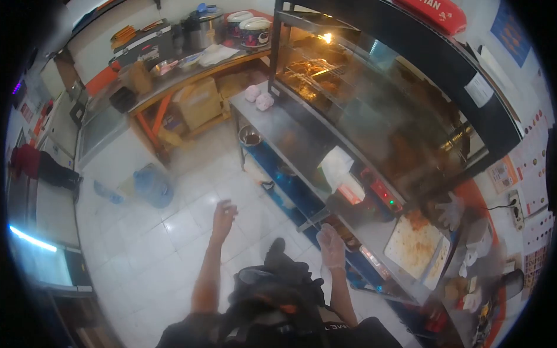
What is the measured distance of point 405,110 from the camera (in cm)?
58.6

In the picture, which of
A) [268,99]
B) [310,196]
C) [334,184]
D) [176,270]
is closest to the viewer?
[334,184]

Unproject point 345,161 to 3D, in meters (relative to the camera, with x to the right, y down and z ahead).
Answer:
(0.272, -0.050, 0.706)

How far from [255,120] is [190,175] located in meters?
0.905

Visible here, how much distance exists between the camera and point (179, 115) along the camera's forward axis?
1312 mm

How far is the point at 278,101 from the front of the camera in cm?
89.5

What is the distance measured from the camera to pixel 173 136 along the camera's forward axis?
1.372 m

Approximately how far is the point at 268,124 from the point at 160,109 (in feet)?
3.029

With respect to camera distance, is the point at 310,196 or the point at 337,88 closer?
the point at 337,88

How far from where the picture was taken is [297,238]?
4.683 ft

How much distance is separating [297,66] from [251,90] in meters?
0.267

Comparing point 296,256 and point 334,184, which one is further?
point 296,256

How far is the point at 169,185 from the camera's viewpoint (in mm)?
1376

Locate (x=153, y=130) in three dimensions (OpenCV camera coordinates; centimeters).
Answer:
(-102.9, -35.2, 120.2)

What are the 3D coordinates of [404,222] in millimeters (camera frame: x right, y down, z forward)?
(573, 228, 660)

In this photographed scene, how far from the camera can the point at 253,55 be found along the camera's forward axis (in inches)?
46.90

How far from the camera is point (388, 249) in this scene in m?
0.614

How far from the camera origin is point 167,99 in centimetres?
109.7

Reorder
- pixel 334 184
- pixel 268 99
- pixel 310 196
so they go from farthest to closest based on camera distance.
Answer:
1. pixel 310 196
2. pixel 268 99
3. pixel 334 184

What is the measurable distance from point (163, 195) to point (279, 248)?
1056 mm

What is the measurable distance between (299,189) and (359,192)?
1.549 ft

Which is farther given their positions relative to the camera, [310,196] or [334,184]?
[310,196]

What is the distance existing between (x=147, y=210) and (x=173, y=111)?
0.854m
